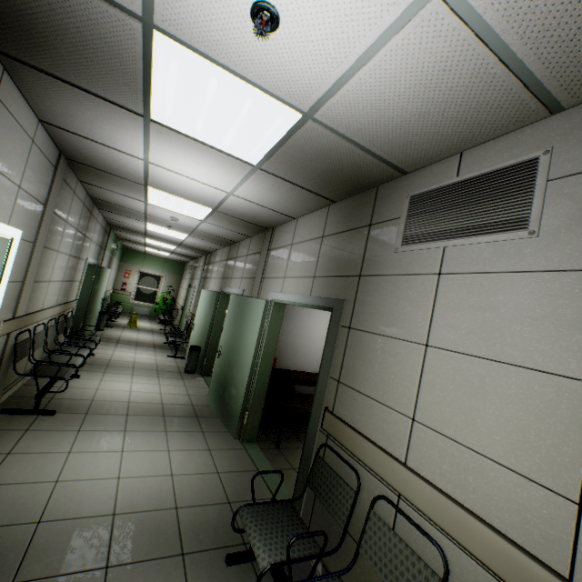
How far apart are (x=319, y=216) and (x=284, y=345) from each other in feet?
8.22

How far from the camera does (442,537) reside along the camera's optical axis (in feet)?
5.18

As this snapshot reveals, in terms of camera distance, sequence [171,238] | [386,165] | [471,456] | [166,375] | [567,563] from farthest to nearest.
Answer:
[171,238] > [166,375] > [386,165] > [471,456] > [567,563]

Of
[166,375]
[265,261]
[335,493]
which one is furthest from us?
[166,375]

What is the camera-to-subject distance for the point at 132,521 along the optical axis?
2402 millimetres

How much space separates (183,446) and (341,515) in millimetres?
2443

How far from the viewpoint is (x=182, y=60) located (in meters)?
1.74

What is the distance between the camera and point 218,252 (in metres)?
8.65

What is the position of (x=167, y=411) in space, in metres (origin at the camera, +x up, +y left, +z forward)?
(-1.92, 1.96, 4.63)

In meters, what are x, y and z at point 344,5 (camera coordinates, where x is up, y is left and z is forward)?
(1.22, -0.23, 1.24)

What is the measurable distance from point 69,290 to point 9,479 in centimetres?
428

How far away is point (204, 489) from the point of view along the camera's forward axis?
9.79 feet

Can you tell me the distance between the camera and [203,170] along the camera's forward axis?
128 inches

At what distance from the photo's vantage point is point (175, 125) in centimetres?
245

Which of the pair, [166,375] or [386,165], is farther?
[166,375]

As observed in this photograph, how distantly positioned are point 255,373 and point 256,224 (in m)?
2.43

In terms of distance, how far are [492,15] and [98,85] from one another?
247cm

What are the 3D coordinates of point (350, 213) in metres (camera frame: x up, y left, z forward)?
(0.82, -0.62, 3.05)

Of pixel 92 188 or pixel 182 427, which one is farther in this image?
pixel 92 188

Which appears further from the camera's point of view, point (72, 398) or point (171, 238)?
point (171, 238)

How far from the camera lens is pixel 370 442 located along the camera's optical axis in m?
2.09

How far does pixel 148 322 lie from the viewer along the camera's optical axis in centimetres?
1398

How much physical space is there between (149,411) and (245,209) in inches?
135
